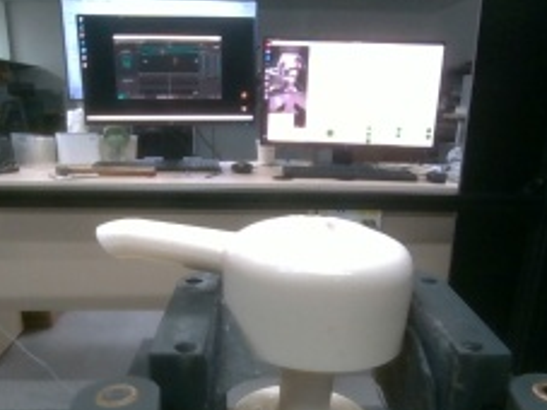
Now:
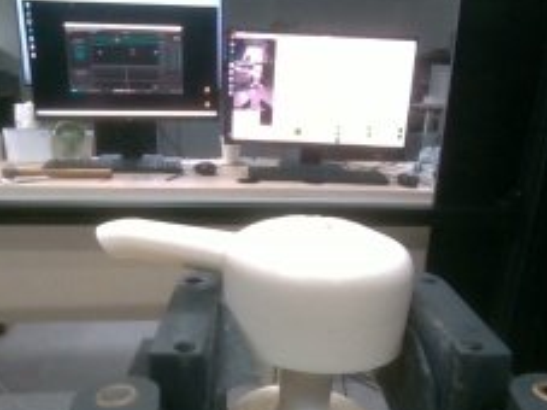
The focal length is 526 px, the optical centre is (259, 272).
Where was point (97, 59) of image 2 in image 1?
[143, 67]
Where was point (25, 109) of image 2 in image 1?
[76, 115]
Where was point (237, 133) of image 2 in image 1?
[272, 135]
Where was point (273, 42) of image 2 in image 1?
[306, 48]
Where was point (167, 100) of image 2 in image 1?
[206, 105]
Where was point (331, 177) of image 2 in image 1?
[361, 174]
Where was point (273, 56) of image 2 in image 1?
[306, 62]
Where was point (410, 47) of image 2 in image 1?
[438, 51]
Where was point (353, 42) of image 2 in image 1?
[382, 47]
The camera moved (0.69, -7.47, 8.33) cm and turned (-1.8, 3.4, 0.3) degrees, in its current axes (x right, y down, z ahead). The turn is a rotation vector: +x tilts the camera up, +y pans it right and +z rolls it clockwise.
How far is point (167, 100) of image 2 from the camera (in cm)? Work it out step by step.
Match in image 1: (206, 105)
Lens distortion: small
Corrected for the turn = (206, 105) rotated by (1.8, -3.4, -0.3) degrees = (173, 86)
Shift in y = 86 - 100 = -14 px
Pixels from centre = 86 - 272 = -186 px
Depth = (focal length * move down - pixels from centre * move ahead) / shift = (526 * (-7.47) - (-186) * 8.33) / (-14) = (-3929.22 - (-1549.38)) / (-14) = -2379.84 / (-14) = 170.0 cm
